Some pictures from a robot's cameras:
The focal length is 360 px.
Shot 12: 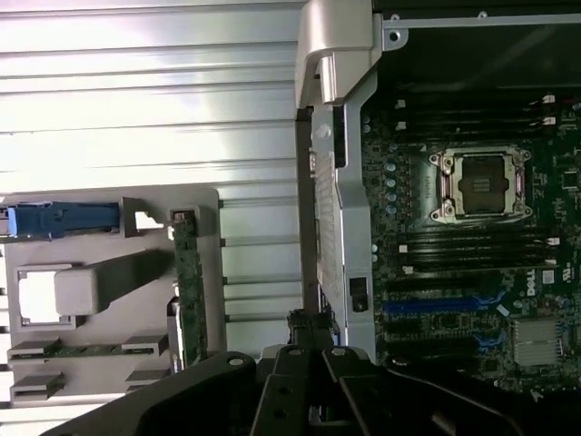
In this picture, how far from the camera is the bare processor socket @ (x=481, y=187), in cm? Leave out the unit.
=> 35
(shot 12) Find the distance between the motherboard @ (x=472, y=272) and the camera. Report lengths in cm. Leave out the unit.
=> 35
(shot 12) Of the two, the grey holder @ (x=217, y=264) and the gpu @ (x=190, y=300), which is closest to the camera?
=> gpu
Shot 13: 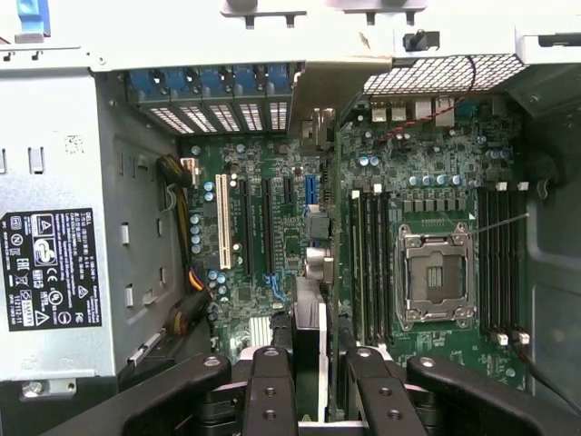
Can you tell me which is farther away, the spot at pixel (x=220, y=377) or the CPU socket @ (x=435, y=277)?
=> CPU socket @ (x=435, y=277)
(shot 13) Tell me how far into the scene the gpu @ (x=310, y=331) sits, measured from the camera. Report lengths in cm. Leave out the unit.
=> 13
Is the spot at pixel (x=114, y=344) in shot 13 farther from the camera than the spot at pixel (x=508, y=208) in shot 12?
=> No.
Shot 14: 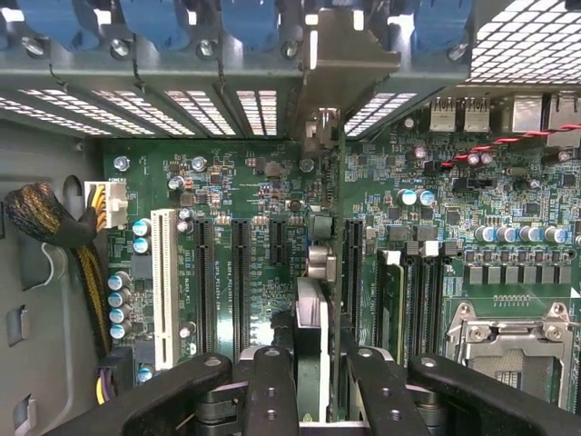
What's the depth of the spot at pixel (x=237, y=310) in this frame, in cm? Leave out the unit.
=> 20
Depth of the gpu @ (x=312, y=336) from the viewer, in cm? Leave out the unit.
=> 13
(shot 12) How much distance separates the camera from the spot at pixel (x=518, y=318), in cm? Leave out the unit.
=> 36
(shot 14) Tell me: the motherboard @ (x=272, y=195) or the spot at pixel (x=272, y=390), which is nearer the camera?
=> spot at pixel (x=272, y=390)
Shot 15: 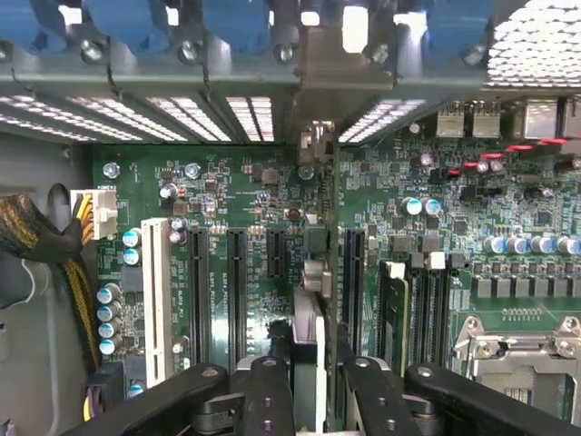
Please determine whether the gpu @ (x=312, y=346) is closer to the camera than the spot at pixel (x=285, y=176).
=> Yes.
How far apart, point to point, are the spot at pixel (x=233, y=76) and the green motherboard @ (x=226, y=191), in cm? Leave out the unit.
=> 11
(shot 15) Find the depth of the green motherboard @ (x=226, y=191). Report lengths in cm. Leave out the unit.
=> 19
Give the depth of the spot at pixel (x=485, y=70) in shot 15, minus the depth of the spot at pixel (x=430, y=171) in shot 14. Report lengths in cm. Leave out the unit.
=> -11
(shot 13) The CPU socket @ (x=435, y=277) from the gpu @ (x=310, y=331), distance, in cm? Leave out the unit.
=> 25
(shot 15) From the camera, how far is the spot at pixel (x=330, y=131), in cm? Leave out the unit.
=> 13
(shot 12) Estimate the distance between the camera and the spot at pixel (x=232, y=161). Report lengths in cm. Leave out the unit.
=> 37
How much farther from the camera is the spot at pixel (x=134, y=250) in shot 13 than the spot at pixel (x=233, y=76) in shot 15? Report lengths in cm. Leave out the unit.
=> 15
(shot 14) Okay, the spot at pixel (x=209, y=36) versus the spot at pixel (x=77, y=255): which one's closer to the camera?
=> spot at pixel (x=209, y=36)
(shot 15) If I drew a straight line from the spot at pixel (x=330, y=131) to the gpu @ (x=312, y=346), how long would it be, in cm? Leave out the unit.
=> 8
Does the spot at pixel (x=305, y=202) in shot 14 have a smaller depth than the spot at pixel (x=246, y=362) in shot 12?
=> No.
